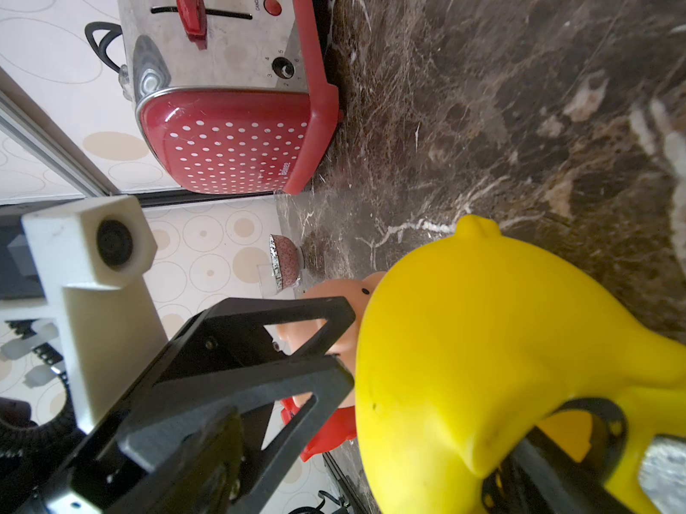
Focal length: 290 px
**In three-dimensional space, how far apart are the white brand word @ column 284, row 171 and the spot at column 635, row 293? Roughly is fine.**
~38 centimeters

**Can you tell how far the red polka-dot toaster @ column 233, row 142 is from the camera? Roughly is fine.**
~31 centimeters

**Estimate depth: the white brand word @ column 284, row 171. Roughly is fine.**
~41 centimeters

**Find the depth of the desk @ column 535, row 111. Roughly is fine.**
~12 centimeters

**Compute the depth of the spot at column 352, row 91 in camera coordinates. Roughly is fine.**
~29 centimeters

**Looking at this photo, what's the depth of the spot at column 46, row 327? Roughly is fine.**
~14 centimeters

**Tell me the distance from the viewpoint to the spot at column 462, row 139. Roughly is fine.**
~16 centimeters

**If I drew a straight line from the spot at column 201, row 392 to the red polka-dot toaster @ column 233, row 142, how long would it be? Roughly is fine.**
~26 centimeters

